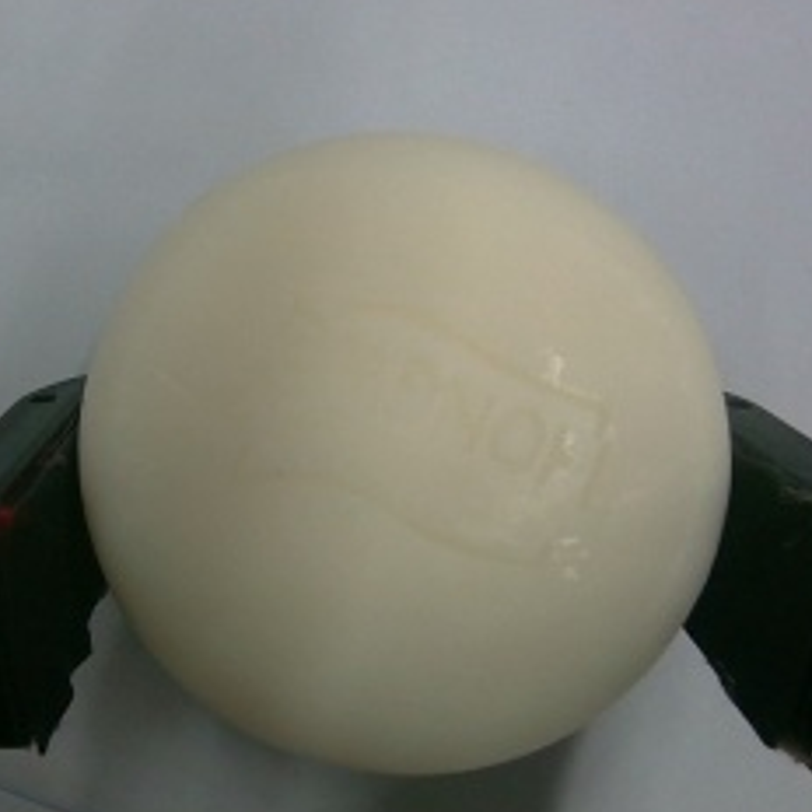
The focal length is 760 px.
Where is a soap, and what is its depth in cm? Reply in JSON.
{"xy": [407, 449], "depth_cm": 6.3}
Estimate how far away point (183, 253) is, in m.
0.07
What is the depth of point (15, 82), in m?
0.12
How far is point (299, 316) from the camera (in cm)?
6.6
